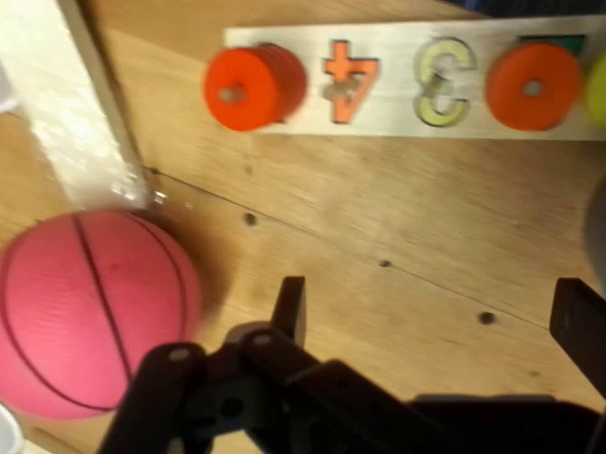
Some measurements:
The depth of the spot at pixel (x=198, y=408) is 10.5 centimeters.
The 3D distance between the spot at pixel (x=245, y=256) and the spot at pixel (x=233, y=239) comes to 1.4 centimeters.
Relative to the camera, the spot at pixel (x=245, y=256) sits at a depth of 30.8 centimeters.
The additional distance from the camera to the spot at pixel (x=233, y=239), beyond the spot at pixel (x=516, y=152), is 7.8 centimeters.
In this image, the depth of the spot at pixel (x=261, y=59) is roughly 19.8 centimeters.
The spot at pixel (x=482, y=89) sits 21.0 centimeters from the camera.
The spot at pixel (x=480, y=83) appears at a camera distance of 21.0 centimeters.
